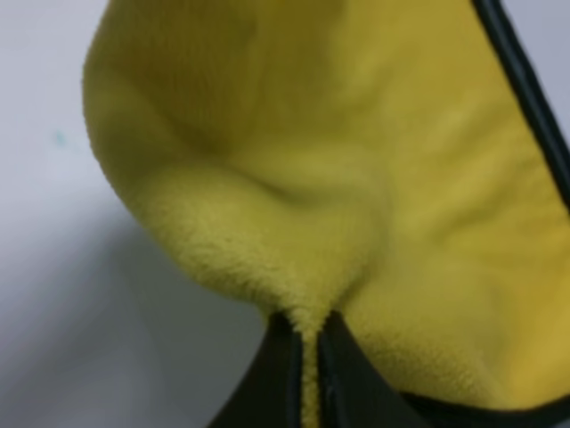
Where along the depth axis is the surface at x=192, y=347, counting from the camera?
About 0.238 m.
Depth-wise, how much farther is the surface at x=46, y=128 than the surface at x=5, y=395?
About 0.044 m.
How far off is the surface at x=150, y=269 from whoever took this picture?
About 0.246 m.
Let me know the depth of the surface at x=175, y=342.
About 0.237 m.
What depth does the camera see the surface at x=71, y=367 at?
About 0.225 m.
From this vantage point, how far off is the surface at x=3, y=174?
About 0.250 m.
